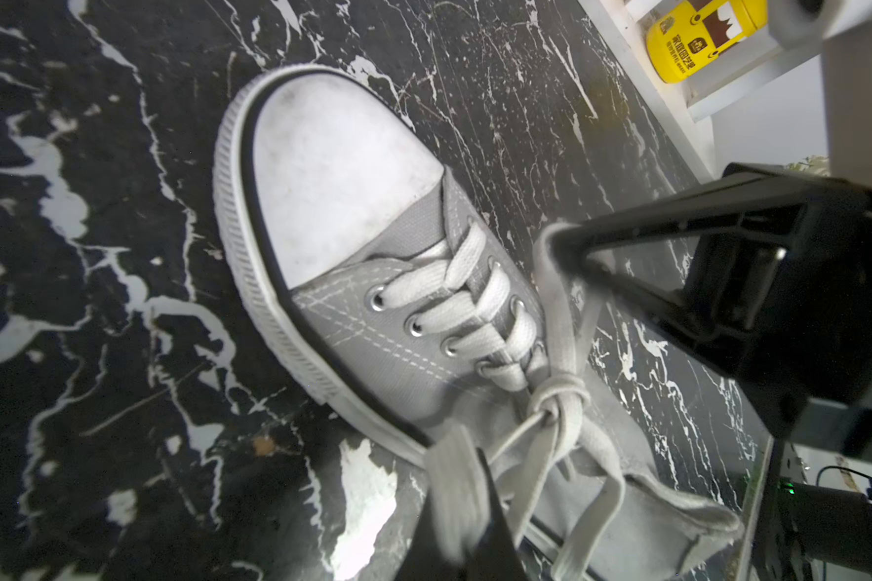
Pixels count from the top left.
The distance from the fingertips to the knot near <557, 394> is 1.8 inches.
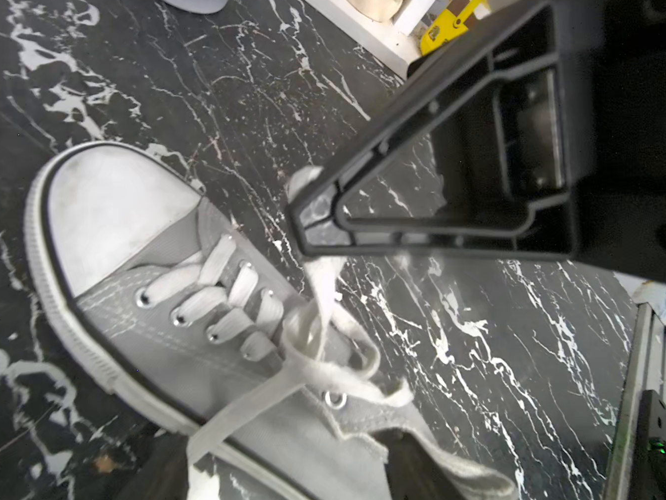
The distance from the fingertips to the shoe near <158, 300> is 3.0 inches.
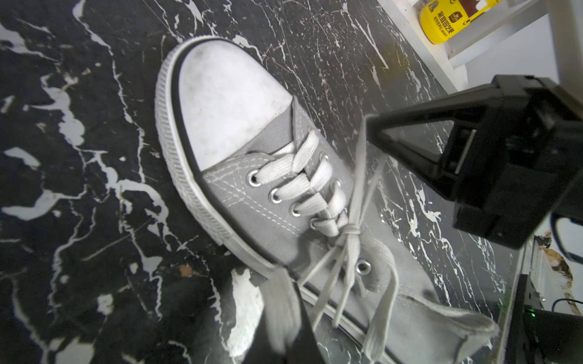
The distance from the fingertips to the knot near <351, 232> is 2.1 inches.
